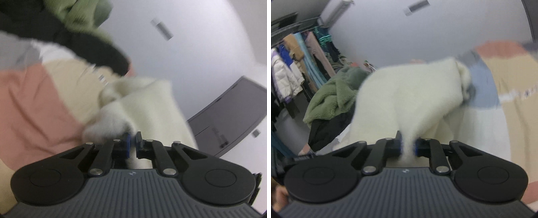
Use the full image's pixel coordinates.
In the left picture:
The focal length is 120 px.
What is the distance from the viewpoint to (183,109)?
1999 millimetres

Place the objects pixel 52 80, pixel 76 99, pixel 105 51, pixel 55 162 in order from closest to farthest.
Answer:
pixel 55 162 → pixel 52 80 → pixel 76 99 → pixel 105 51

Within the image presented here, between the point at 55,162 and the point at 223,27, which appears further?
the point at 223,27

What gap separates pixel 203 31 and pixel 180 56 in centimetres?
58.2

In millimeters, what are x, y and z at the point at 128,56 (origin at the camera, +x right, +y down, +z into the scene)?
(-77, -682, 1644)

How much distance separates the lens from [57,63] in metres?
0.240

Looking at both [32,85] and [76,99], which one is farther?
[76,99]

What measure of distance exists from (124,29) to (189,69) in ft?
3.637

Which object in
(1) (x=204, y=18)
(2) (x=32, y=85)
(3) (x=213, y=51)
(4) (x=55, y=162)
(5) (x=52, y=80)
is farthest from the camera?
(3) (x=213, y=51)

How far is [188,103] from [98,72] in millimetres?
1856

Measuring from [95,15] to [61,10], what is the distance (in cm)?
20.2

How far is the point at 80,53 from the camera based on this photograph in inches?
12.97

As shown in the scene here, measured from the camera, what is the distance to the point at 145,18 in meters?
1.383

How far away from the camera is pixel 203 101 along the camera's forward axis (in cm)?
191.8

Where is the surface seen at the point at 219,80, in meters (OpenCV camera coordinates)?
(1.465, -0.428, 1.736)

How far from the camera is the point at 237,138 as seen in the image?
3.870ft

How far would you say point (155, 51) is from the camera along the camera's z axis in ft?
5.247

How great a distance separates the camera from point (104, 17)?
469mm

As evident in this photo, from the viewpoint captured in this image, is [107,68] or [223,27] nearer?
[107,68]

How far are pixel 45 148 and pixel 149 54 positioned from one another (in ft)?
5.635

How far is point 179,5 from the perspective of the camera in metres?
1.245

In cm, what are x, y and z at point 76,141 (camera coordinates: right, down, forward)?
(-9.0, 5.5, 17.6)

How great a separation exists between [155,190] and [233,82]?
2.535 m
